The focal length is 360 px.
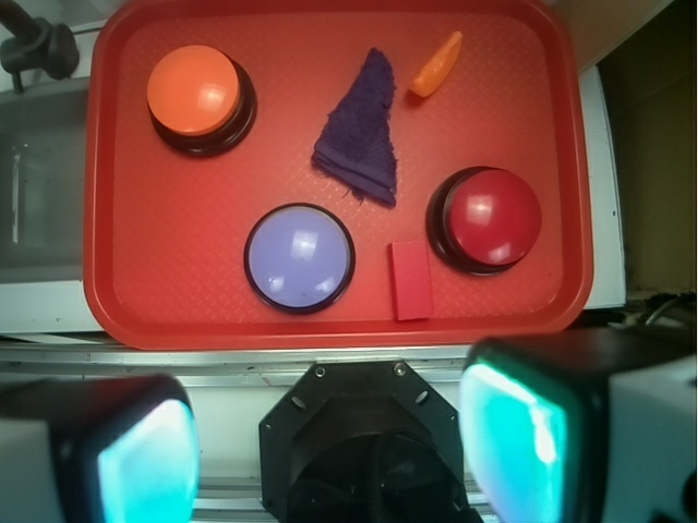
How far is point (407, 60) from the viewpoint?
0.296 m

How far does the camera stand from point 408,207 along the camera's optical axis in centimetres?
29.1

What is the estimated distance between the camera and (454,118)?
0.968 ft

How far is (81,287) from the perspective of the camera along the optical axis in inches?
11.13

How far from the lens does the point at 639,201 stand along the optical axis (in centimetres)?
28.8

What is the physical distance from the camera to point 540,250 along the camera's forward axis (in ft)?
0.962

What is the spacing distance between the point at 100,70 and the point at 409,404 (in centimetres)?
36.2

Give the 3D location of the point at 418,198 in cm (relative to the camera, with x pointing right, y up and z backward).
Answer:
(7.0, 5.5, -29.2)

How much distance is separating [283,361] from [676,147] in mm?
356

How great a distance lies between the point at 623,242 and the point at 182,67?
385 mm

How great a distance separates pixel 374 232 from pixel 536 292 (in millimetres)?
143

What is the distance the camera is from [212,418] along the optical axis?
0.278 m

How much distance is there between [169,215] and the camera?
0.287m

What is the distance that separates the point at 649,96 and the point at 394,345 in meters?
0.300

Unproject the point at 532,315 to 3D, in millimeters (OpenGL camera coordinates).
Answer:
(165, -40, -288)

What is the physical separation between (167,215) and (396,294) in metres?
0.193

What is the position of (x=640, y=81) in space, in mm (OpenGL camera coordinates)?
(265, 160, -276)

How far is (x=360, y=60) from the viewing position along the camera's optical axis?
11.62 inches
